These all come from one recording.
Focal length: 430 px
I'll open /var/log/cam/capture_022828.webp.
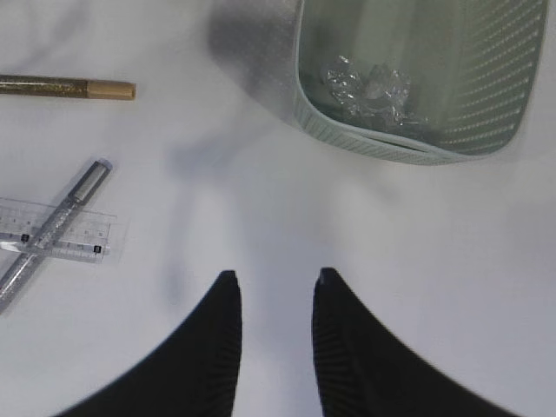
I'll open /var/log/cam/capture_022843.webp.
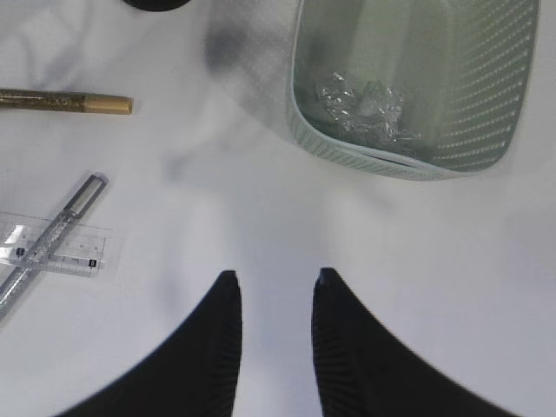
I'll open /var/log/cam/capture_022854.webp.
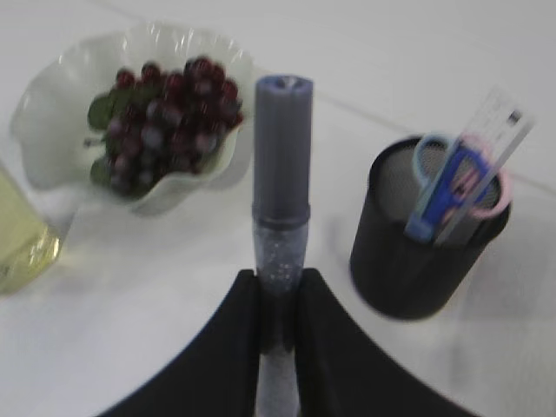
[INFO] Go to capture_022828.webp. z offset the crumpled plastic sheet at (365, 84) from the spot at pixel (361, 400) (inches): 10.0
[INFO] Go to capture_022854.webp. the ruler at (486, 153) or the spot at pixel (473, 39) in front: ruler at (486, 153)
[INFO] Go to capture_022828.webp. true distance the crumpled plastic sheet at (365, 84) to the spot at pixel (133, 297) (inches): 9.2
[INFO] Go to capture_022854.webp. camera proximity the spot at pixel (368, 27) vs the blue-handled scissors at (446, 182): blue-handled scissors at (446, 182)
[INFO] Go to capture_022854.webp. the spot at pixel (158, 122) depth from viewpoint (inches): 13.1
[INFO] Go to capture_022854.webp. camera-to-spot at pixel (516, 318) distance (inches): 12.3
